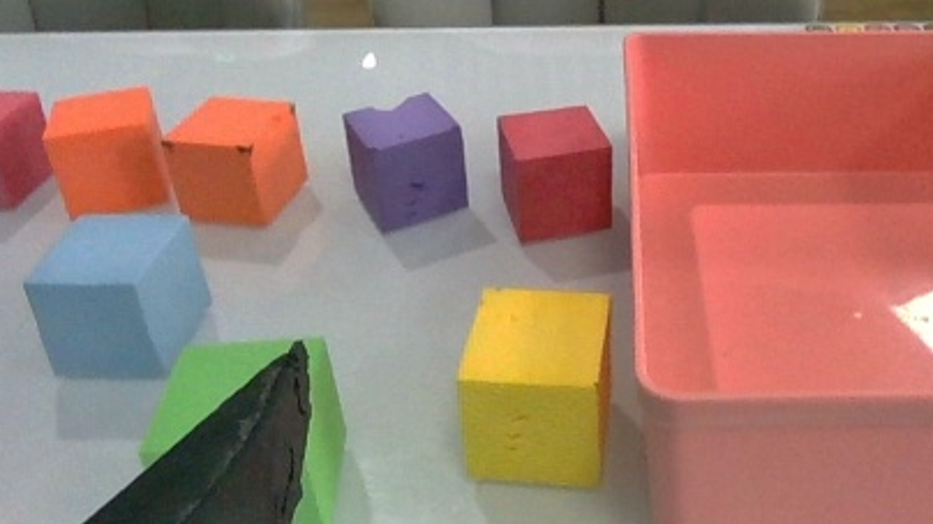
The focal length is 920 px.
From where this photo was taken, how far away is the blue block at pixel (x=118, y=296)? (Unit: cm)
44.4
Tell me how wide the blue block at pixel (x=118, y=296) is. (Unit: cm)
9.1
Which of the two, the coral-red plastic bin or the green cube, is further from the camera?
coral-red plastic bin
